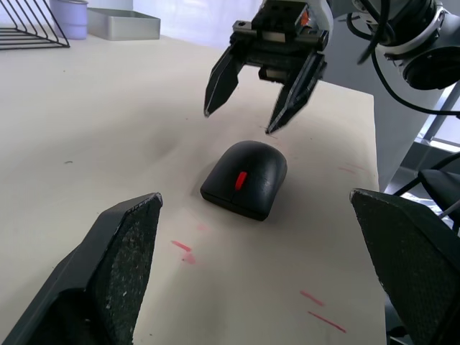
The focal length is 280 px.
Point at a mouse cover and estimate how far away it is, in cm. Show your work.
Location: (256, 157)
Opposite edges: (216, 163), (277, 190)
Span in the image = √((277 − 216)² + (190 − 163)²) = 67 px
Actual span ≈ 5.9 cm
Depth = focal length × actual span / span in the image = 280 × 5.9 / 67 = 24.7 cm
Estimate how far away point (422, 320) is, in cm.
6.7
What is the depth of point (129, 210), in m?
0.076
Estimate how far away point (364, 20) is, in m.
0.298
